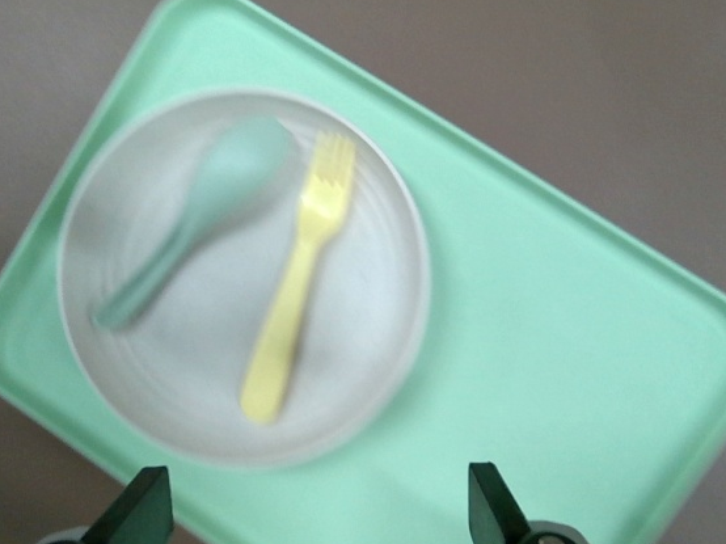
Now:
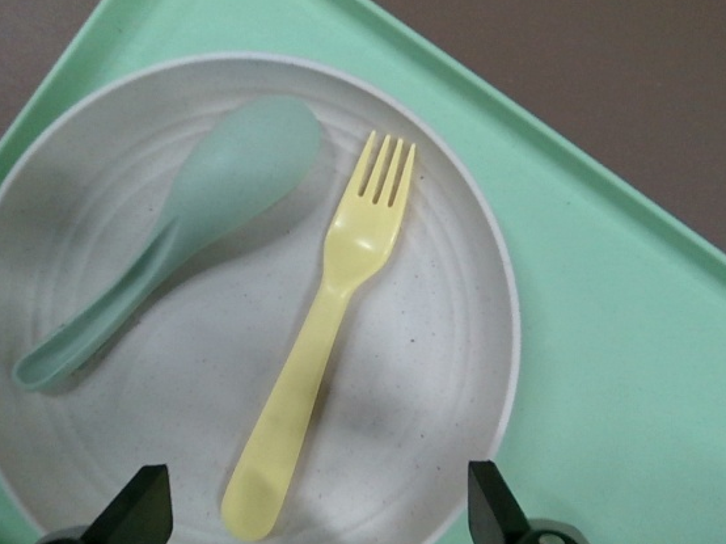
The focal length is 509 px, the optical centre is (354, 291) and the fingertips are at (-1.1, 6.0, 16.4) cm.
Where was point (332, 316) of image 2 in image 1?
[305, 265]
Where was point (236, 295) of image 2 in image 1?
[239, 254]
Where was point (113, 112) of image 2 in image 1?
[146, 135]
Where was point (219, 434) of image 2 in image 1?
[233, 352]
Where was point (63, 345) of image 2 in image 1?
[124, 298]
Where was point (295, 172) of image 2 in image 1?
[273, 168]
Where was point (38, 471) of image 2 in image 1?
[116, 383]
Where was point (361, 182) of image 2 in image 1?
[318, 170]
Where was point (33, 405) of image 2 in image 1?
[107, 340]
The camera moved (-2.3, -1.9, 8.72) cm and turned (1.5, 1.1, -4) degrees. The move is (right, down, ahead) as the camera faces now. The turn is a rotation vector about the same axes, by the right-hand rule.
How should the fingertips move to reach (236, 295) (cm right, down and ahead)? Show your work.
In image 1: (239, 254)
Lens distortion: small
With the camera's turn undone = (239, 254) rotated by (-1.5, -1.1, 4) degrees = (231, 259)
Shift in y = 259 - 295 = -36 px
Pixels from centre = 259 - 291 = -32 px
Depth = (focal length × move down - pixels from centre × move ahead) / shift = (509 × (-1.9) - (-32) × 8.72) / (-36) = (-967.1 - (-279.04)) / (-36) = -688.06 / (-36) = 19.1 cm
Right of the camera = (x - centre x) × depth / focal length = (236 - 354) × 19.1 / 509 = -4.4 cm
Down from the camera = (y - centre y) × depth / focal length = (295 - 291) × 19.1 / 509 = 0.2 cm
Offset = (right, down, depth) - fingertips = (-4.4, 0.2, 19.1) - (-1.1, 6.0, 16.4) = (-3.3, -5.8, 2.7) cm
Between the fingers? no
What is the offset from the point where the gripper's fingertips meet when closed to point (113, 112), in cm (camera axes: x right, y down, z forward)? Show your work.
In image 1: (146, 135)
Lens distortion: small
With the camera's turn undone = (146, 135) rotated by (-1.5, -1.1, 4) degrees = (147, 134)
Shift in x = 147 - 113 = 34 px
Pixels from centre = 147 - 354 = -207 px
Depth = (focal length × move right - pixels from centre × move ahead) / shift = (509 × (-2.3) - (-207) × 8.72) / 34 = (-1170.7 - (-1805.04)) / 34 = 634.34 / 34 = 18.7 cm
Right of the camera = (x - centre x) × depth / focal length = (113 - 354) × 18.7 / 509 = -8.9 cm
Down from the camera = (y - centre y) × depth / focal length = (112 - 291) × 18.7 / 509 = -6.6 cm
Offset = (right, down, depth) - fingertips = (-8.9, -6.6, 18.7) - (-1.1, 6.0, 16.4) = (-7.8, -12.6, 2.3) cm
Between the fingers? no
